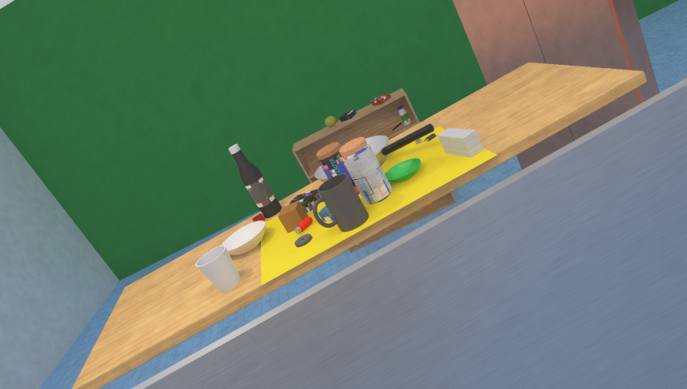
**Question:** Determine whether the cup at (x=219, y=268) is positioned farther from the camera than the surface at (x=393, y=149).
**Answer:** No

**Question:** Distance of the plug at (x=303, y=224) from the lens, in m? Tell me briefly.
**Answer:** Around 1.28 metres.

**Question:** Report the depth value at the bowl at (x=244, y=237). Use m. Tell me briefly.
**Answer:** Estimated at 1.43 metres.

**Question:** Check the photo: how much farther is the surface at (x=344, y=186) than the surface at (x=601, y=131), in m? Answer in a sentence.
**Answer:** The surface at (x=344, y=186) is 0.35 metres farther back.

